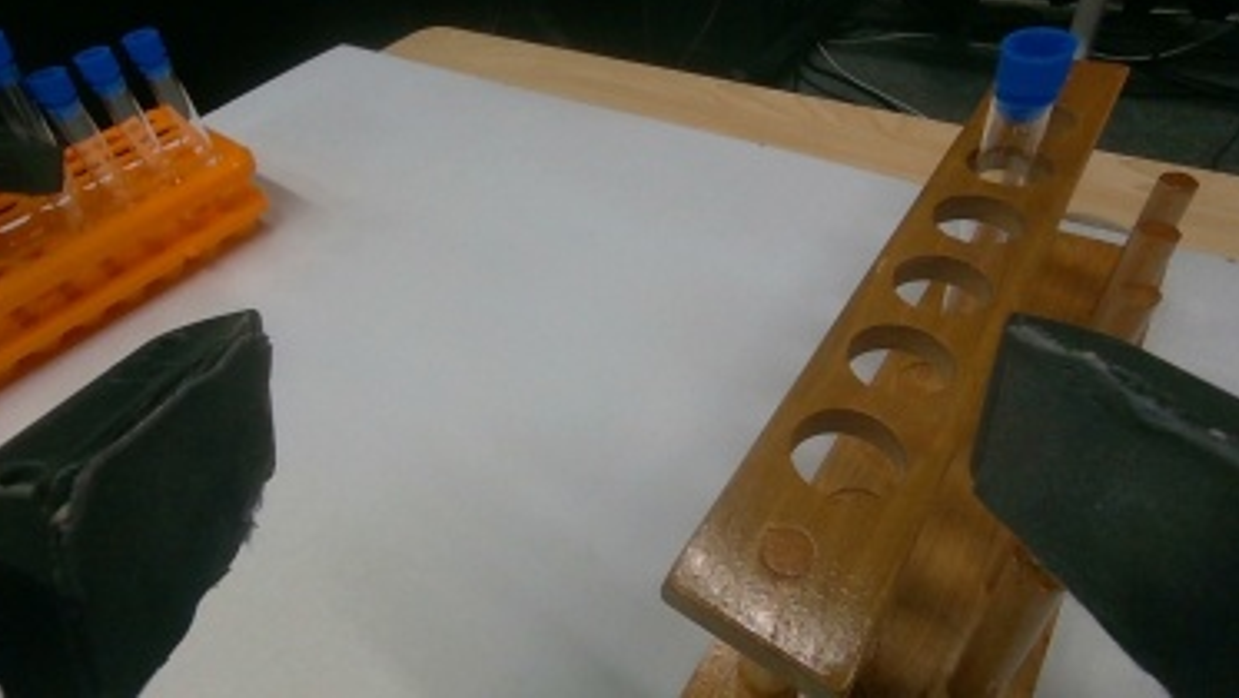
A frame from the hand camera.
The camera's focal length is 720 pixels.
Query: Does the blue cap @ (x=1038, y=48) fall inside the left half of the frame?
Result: no
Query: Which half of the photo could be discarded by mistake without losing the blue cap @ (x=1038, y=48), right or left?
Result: left
